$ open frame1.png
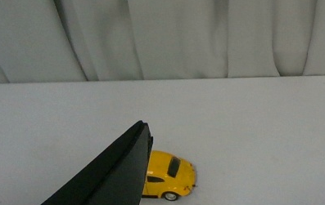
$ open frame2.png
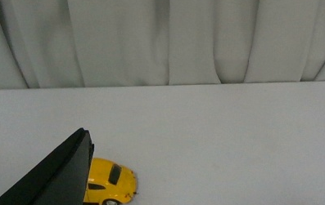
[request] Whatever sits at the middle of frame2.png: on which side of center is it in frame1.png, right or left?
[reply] right
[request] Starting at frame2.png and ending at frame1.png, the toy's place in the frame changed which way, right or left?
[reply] right
